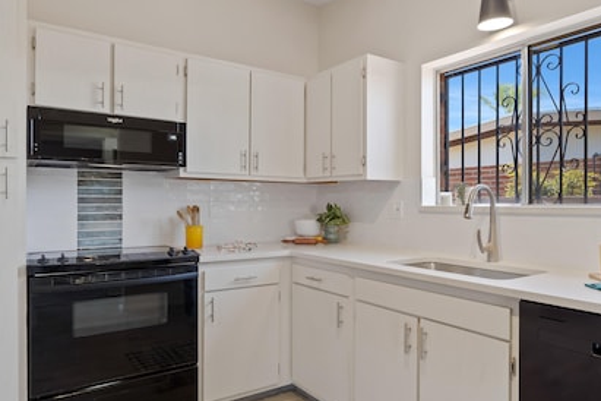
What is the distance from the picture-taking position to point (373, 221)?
326 centimetres

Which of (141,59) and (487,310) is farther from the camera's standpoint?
(141,59)

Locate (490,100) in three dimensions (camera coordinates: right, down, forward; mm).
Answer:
(1153, -605, 2679)

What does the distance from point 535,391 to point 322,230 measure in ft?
6.93

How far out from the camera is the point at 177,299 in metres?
2.55

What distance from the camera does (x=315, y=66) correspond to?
383cm

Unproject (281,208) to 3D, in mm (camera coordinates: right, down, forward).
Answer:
(-142, 65, 3599)

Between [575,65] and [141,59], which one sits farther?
[141,59]

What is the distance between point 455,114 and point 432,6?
70 centimetres

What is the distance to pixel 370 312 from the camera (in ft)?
7.53

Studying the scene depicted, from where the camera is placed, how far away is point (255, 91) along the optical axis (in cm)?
316

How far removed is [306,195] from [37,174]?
1.88 meters

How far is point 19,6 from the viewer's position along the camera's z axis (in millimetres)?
2206

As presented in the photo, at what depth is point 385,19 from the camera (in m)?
3.19

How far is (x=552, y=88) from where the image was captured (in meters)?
2.35

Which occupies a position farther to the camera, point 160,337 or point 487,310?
point 160,337

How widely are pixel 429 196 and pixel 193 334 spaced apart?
65.9 inches

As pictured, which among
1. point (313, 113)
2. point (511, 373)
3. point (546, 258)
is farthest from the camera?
point (313, 113)

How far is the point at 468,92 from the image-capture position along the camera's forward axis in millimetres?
2815

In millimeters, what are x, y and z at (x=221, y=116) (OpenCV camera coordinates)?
(-508, -548, 3005)

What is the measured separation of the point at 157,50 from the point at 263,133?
0.85m

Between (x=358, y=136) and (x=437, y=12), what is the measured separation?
0.91 meters

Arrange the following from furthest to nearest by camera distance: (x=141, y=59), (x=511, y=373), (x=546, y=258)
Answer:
(x=141, y=59) > (x=546, y=258) > (x=511, y=373)
